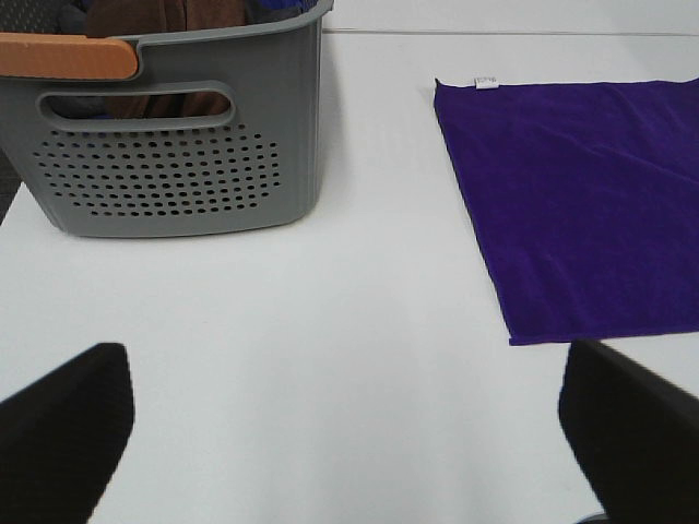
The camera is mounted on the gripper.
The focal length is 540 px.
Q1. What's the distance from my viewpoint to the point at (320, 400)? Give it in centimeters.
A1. 37.1 cm

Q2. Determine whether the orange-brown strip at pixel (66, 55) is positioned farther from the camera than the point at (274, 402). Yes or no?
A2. No

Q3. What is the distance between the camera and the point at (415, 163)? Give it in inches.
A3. 20.8 in

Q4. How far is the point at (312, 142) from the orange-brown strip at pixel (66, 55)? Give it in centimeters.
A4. 17.5 cm

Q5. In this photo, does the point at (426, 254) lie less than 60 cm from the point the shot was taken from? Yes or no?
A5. Yes

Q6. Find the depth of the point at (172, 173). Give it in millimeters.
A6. 394 mm

